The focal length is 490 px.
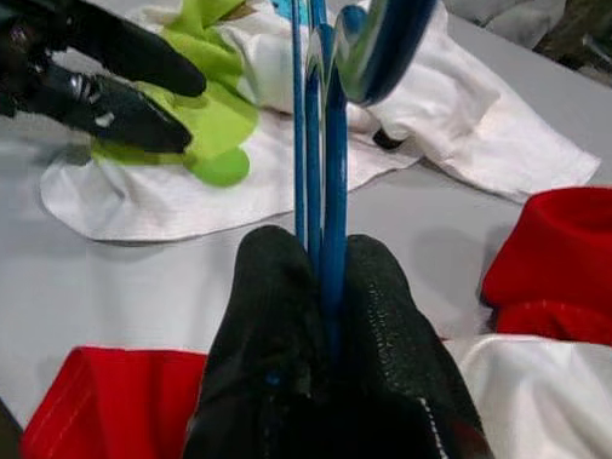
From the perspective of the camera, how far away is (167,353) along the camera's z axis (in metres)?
0.18

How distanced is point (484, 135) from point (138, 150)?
0.28 m

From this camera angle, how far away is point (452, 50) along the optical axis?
415mm

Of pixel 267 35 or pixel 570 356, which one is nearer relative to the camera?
pixel 570 356

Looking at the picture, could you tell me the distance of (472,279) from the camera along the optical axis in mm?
271

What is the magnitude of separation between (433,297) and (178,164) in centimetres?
15.1

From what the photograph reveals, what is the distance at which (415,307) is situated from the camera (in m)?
0.07

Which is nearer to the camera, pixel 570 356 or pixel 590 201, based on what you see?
pixel 570 356

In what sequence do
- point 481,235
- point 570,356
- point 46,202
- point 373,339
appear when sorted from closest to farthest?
point 373,339, point 570,356, point 46,202, point 481,235

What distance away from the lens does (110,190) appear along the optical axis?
23.6cm

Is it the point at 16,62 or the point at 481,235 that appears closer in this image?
the point at 16,62

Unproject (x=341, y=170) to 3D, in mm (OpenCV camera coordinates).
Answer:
(5, -9, 74)

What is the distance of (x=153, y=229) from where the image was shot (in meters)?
0.23

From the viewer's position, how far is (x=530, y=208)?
25.6 cm

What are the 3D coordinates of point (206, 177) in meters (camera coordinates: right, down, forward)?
(-0.055, -0.028, 0.263)

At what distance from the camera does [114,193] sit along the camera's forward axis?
0.24m

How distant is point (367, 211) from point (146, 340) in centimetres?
15.2

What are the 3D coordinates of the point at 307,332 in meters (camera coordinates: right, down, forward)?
(0.000, 0.014, 0.065)

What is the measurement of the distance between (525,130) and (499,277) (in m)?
0.23

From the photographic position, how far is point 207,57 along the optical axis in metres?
0.32

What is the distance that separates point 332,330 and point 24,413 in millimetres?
133

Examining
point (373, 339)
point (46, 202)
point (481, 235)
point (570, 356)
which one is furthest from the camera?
point (481, 235)

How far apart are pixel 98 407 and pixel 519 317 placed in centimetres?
17.8
